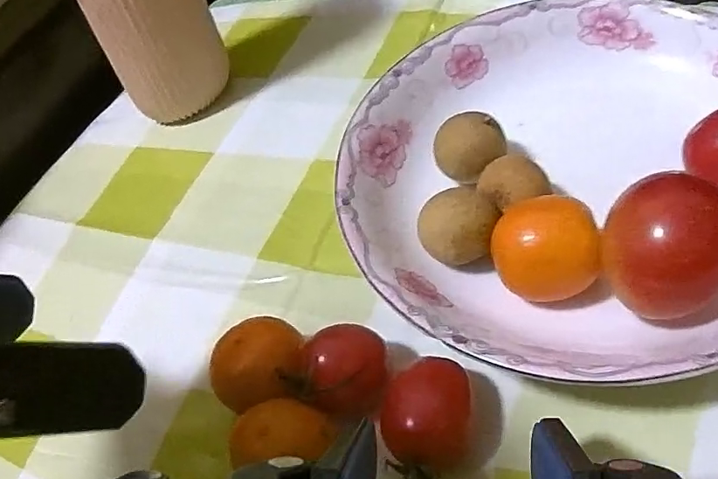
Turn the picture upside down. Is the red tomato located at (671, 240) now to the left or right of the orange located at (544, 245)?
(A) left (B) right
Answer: A
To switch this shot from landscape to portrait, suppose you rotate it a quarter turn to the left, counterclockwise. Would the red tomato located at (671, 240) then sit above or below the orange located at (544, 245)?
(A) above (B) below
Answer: A
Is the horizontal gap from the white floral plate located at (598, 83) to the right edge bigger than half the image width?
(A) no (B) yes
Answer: A
